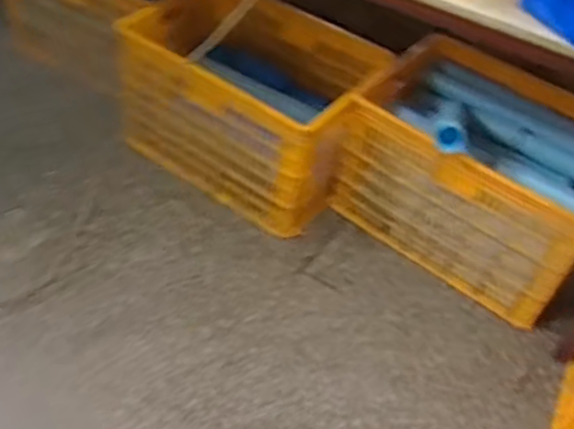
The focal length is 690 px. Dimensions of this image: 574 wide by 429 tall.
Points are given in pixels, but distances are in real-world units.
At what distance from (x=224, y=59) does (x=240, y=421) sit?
0.961 metres

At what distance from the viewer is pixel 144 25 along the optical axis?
178.6 centimetres

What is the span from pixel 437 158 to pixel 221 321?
24.64 inches

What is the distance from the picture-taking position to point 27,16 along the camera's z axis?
6.227ft

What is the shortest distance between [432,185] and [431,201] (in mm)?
47

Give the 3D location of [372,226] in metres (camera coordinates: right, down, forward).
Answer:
(0.226, 0.031, 1.845)

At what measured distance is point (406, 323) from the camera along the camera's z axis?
165.3 cm

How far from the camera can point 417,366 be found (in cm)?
160.0

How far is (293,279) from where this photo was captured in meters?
1.752

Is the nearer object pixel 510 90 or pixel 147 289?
pixel 147 289

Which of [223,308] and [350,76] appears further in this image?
[350,76]

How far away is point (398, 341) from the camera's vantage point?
1.630 metres

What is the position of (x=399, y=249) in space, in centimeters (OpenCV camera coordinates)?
(29.3, 9.0, 180.7)

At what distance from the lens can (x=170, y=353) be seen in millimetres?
1559

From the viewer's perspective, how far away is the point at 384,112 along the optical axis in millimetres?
1618

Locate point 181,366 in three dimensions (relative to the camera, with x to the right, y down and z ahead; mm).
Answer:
(-239, 344, 1551)

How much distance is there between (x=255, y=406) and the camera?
1.477 metres

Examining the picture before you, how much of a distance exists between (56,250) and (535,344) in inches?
46.55

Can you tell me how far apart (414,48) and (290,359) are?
2.848 ft

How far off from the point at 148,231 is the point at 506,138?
937 millimetres

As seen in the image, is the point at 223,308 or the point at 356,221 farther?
the point at 356,221
